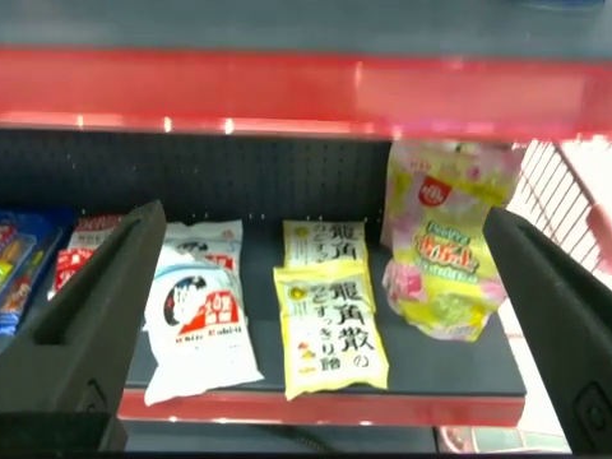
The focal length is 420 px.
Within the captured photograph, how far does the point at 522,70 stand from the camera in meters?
0.206

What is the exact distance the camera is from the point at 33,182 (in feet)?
2.077

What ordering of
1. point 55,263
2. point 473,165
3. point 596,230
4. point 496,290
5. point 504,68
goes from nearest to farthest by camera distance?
point 504,68 < point 596,230 < point 496,290 < point 473,165 < point 55,263

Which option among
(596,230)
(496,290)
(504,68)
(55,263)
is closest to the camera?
(504,68)

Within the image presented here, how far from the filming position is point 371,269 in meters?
0.607

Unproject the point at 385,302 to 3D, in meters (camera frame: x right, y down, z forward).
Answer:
(0.107, 0.100, 0.575)

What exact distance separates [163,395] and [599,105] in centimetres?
46.0

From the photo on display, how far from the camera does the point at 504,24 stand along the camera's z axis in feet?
0.764

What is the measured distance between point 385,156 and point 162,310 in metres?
0.359

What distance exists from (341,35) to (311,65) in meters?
0.026

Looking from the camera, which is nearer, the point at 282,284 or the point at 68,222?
the point at 282,284

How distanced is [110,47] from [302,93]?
0.324 ft

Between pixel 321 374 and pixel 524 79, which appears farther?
pixel 321 374

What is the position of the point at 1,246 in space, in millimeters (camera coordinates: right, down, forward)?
(-432, 25, 584)

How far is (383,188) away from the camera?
62.4 cm

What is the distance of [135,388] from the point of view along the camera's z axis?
483 mm

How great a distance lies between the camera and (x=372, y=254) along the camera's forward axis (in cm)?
62.8

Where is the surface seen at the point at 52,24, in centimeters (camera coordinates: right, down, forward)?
(-13.5, -10.9, 22.2)

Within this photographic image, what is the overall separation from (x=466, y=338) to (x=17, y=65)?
52.8 centimetres

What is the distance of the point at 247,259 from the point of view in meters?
0.616

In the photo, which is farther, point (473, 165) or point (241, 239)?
point (241, 239)

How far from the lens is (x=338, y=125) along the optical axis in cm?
21.4

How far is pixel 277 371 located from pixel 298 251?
179 millimetres
